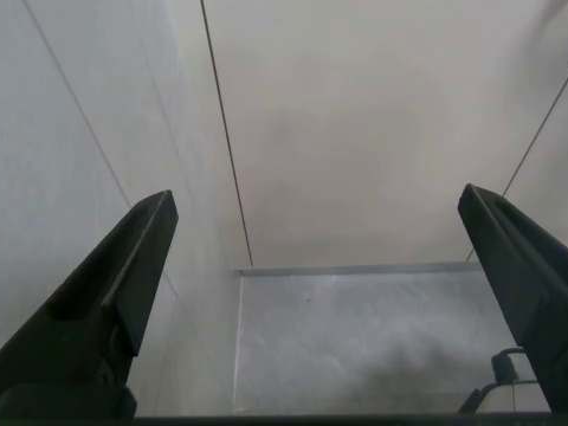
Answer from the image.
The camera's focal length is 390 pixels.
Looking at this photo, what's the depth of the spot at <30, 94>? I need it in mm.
195 millimetres
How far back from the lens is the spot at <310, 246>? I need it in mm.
615 millimetres
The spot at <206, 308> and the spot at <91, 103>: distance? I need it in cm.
32.6 centimetres
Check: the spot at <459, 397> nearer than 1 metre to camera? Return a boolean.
True
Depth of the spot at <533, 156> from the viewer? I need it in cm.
48.6 centimetres
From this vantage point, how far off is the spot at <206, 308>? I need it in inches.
20.0 inches
